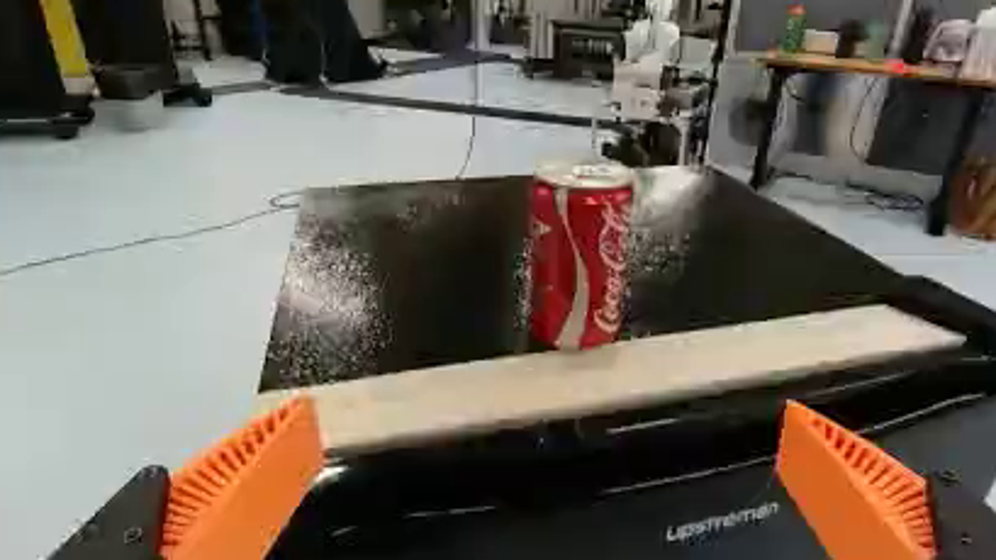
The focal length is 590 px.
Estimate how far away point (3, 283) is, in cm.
186.7
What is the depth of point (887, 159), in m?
3.349
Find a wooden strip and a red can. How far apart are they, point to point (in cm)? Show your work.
Wooden strip: pixel (400, 410), depth ≈ 30.5 cm
Red can: pixel (578, 203), depth ≈ 30.6 cm
Offset across the image ≈ 14.2 cm
Depth offset = 30.6 - 30.5 = 0.1 cm
Total distance = sqrt(offset across the image^2 + depth offset^2) = sqrt(14.2^2 + 0.1^2) = 14.2 cm
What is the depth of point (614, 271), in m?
0.334
